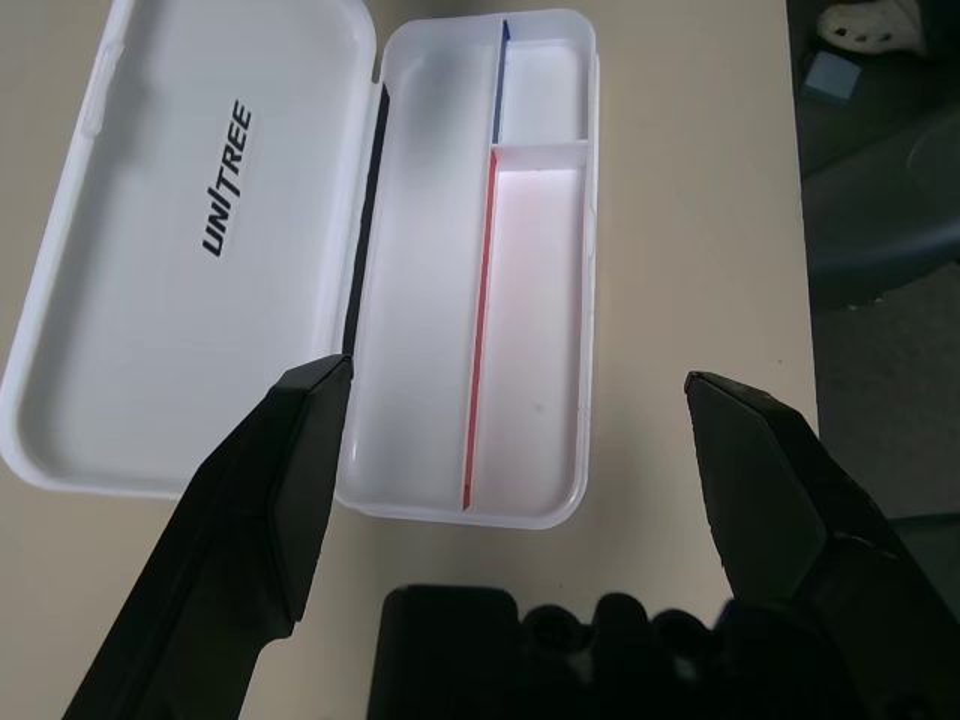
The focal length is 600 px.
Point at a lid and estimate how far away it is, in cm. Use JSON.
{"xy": [195, 266], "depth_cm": 17.7}
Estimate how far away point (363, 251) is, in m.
0.224
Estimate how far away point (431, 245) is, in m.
0.223
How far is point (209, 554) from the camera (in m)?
0.071
